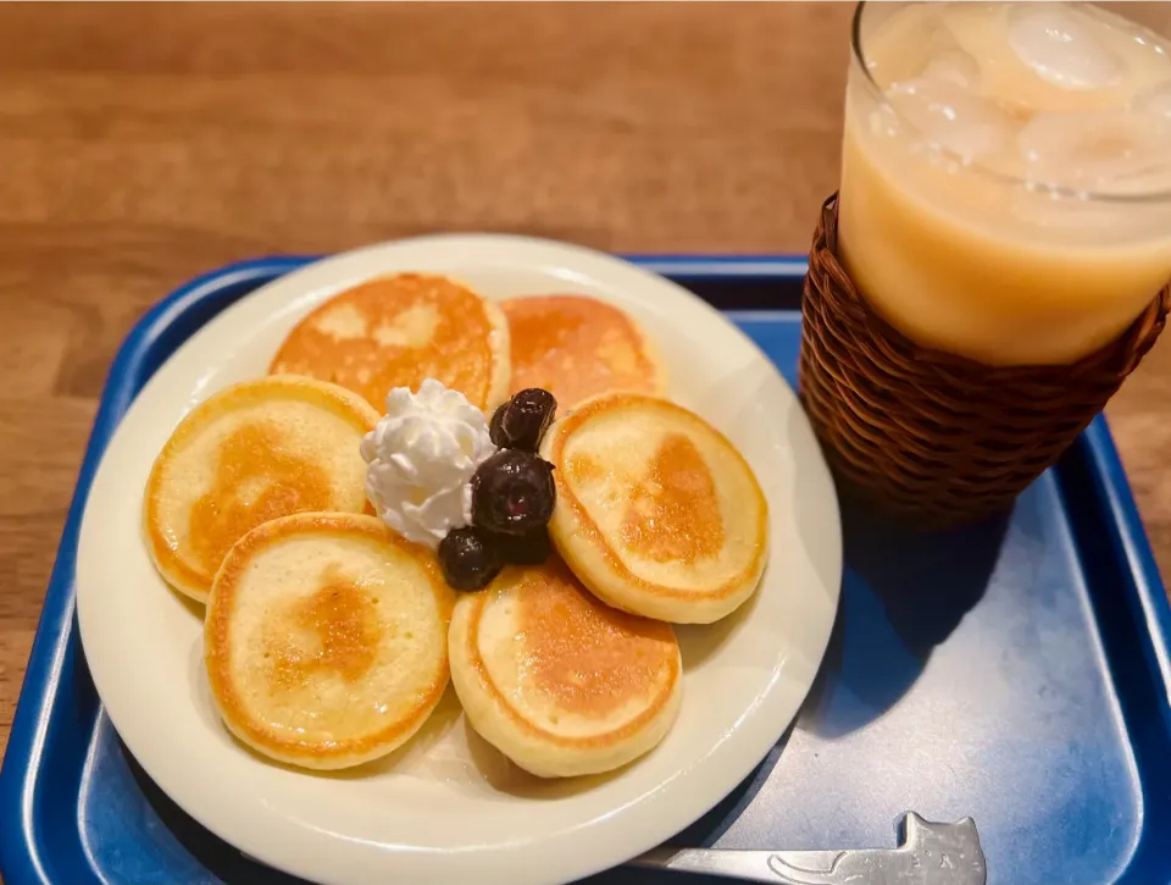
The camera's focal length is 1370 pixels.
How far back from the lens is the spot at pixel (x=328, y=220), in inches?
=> 18.5 inches
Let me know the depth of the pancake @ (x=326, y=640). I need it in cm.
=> 31.6 centimeters
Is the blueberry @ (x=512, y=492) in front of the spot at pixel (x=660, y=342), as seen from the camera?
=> yes
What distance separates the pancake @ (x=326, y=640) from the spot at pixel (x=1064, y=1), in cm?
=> 23.4 centimeters
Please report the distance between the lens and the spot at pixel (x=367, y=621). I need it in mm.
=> 320 millimeters
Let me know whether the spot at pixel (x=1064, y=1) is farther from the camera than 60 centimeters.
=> no
